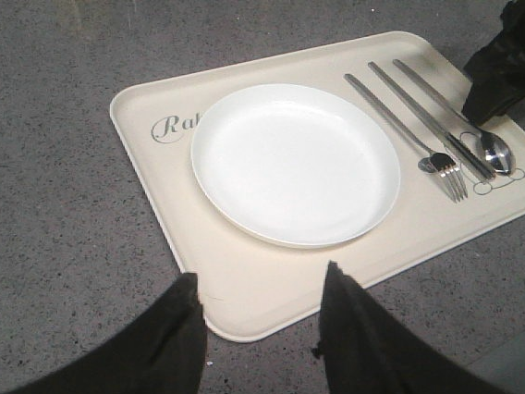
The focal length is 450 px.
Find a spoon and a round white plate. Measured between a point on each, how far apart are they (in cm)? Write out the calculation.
Spoon: at (496, 152), depth ≈ 44.7 cm
Round white plate: at (298, 166), depth ≈ 40.4 cm
Offset in the image plane ≈ 19.8 cm
Depth offset = 44.7 − 40.4 = 4.3 cm
Total distance = √(offset in the image plane² + depth offset²) = √(19.8² + 4.3²) = 20.3 cm
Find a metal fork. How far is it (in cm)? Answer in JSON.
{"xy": [441, 162], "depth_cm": 42.7}
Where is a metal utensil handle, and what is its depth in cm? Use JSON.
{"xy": [367, 94], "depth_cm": 47.8}
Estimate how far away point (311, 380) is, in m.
0.30
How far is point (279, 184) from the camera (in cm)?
39.0
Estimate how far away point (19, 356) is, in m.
0.29
